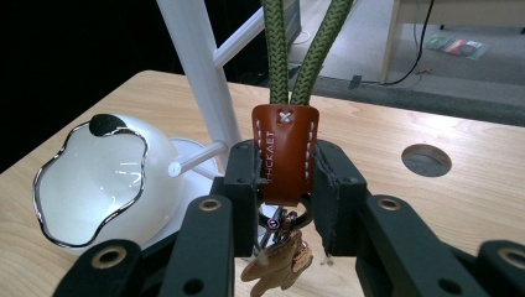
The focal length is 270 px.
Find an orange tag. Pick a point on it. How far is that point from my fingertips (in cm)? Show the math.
Where the fingertips would meet: pixel (283, 168), depth ~ 11.2 cm
Orange tag: pixel (285, 123), depth ~ 8.9 cm
Forward = object depth - fingertip depth = 8.9 - 11.2 = -2.3 cm
Right of the fingertips ~ -0.1 cm
Down from the fingertips ~ -1.7 cm
Distance = sqrt(forward**2 + right**2 + down**2) = sqrt((-2.3)**2 + (-0.1)**2 + (-1.7)**2) = 2.9 cm
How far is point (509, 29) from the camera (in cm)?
155.1
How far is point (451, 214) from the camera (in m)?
0.249
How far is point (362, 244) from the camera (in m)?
0.075
